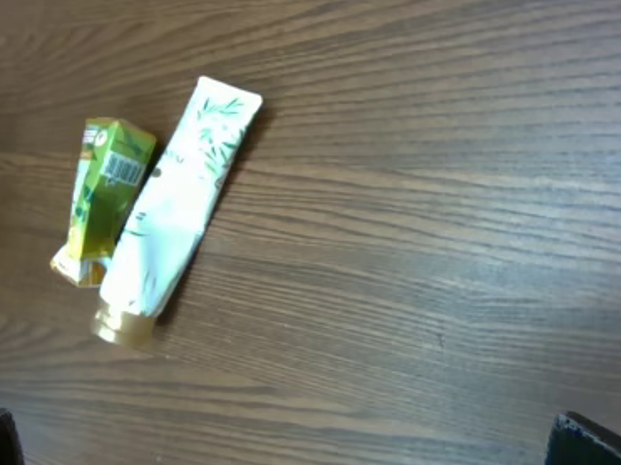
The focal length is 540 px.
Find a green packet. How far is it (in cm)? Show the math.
Position in the image: (119, 144)
Opposite edges: (96, 257), (122, 121)
Size in pixels = sqrt((122 - 96)**2 + (257 - 121)**2) = 138 px
True size ~ 10.8 cm
Depth = focal length * true size / size in pixels = 540 * 10.8 / 138 = 42.3 cm
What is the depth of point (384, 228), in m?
0.367
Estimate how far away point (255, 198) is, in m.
0.415
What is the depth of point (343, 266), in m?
0.378
